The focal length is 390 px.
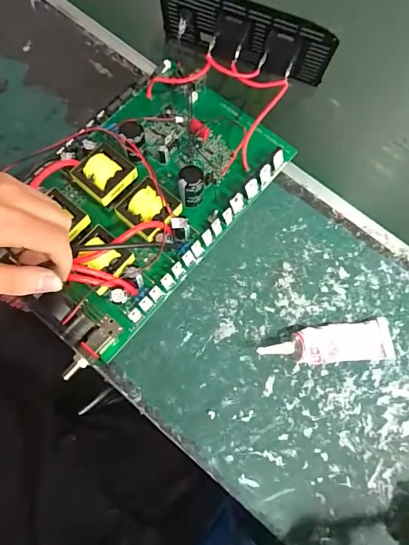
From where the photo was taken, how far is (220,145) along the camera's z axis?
0.415m

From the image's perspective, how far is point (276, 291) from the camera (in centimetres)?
38.0

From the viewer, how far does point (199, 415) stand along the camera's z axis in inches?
13.73

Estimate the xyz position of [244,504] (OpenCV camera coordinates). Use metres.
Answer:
(0.034, 0.197, 0.335)

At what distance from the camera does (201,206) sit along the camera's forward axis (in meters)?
0.395

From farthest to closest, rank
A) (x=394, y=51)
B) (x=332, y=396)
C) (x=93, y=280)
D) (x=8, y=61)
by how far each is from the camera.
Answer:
(x=394, y=51) → (x=8, y=61) → (x=332, y=396) → (x=93, y=280)

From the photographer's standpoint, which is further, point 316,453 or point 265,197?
point 265,197

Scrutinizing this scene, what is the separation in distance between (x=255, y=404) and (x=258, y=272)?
124 millimetres

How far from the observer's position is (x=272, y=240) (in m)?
0.394

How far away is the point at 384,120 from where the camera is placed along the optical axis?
888mm

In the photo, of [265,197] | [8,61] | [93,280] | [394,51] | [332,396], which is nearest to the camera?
[93,280]

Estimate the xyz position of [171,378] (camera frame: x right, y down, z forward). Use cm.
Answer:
(-3.0, 9.7, 35.6)

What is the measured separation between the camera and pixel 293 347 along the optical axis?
351 millimetres

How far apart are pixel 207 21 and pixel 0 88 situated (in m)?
0.244

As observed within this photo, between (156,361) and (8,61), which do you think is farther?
(8,61)

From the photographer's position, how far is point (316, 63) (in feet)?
1.350

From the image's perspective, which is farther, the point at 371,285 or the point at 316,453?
the point at 371,285

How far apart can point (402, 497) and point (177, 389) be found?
21.3 centimetres

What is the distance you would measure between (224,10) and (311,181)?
19.7 centimetres

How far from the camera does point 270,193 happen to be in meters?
0.406

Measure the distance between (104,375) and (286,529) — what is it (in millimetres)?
202

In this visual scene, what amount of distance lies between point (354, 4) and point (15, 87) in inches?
23.61

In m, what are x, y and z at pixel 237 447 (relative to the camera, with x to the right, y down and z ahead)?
(0.029, 0.154, 0.344)
